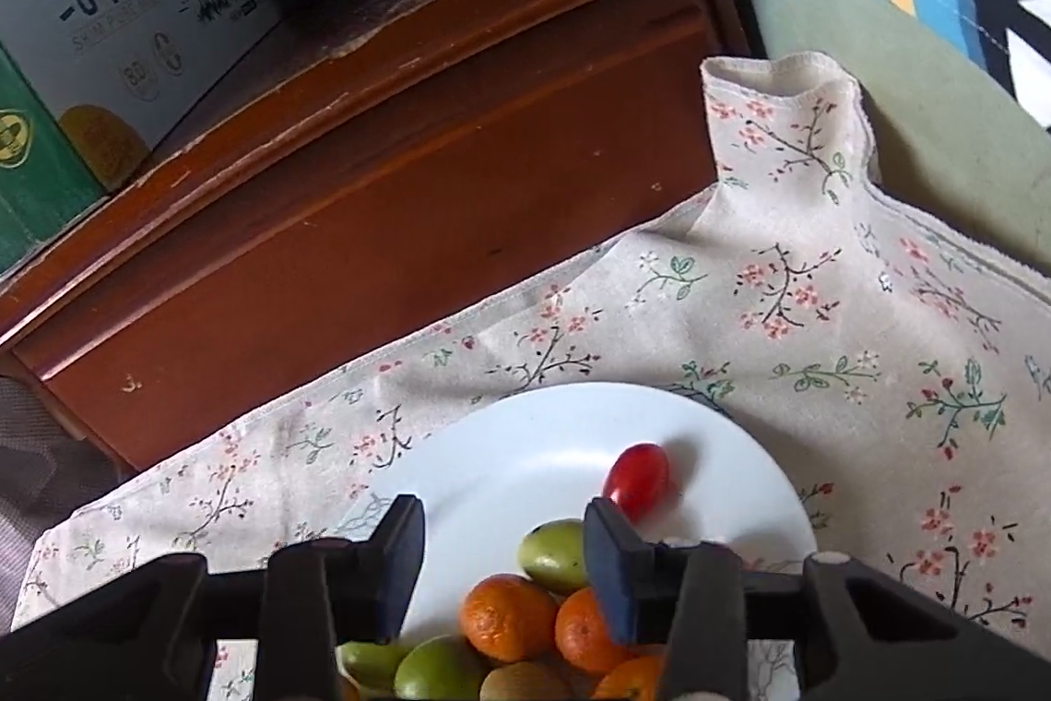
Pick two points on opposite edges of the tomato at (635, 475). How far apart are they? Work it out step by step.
Physical size ≈ 2.4 cm
Opposite edges: (617, 458), (664, 502)
Apparent size = √((664 - 617)² + (502 - 458)²) = 64 px
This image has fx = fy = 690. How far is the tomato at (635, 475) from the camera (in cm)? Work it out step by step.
Depth = focal length × physical size / apparent size = 690 × 2.4 / 64 = 25.9 cm
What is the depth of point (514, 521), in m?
0.268
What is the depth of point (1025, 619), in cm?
15.0
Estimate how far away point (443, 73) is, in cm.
27.9
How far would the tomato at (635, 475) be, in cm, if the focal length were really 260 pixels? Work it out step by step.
Depth = focal length × physical size / apparent size = 260 × 2.4 / 64 = 9.8 cm
